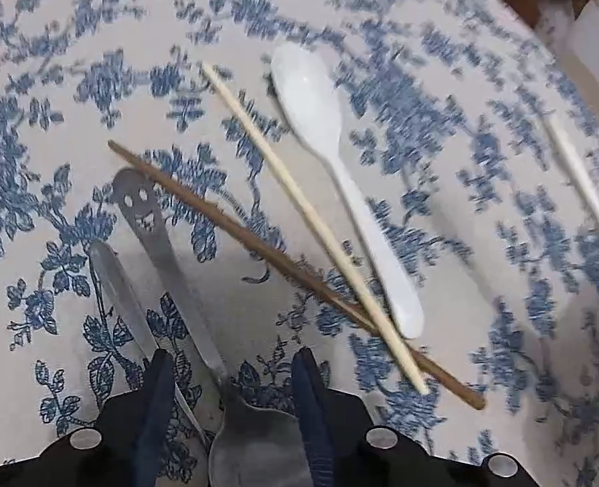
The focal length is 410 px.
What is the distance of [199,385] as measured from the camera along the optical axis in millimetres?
143

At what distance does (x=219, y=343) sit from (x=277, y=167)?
0.08 m

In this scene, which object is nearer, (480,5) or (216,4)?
(216,4)

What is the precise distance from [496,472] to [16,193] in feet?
0.67

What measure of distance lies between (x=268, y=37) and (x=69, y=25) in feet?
0.42

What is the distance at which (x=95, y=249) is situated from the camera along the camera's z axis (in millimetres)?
155

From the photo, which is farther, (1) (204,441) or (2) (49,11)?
(2) (49,11)

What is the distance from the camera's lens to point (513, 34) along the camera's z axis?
324 millimetres

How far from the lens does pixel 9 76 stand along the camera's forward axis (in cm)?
18.2

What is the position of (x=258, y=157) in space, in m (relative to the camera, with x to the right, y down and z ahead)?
(-0.019, -0.041, 0.191)

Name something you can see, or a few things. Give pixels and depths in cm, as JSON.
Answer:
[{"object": "pale chopstick", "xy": [302, 205], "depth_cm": 18.1}, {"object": "dark chopstick", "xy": [276, 265], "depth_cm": 17.0}, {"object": "white spoon", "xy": [329, 151], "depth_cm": 19.7}, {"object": "smiley handle", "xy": [138, 205], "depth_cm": 16.7}]

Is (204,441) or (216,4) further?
(216,4)

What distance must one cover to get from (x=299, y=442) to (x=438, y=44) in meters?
0.28

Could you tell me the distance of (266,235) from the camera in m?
0.18

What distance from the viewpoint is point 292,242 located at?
177 millimetres

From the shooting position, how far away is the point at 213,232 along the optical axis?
0.17 meters

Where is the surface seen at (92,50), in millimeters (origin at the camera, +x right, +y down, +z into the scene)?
(-117, -116, 201)

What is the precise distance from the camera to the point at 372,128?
8.52 inches
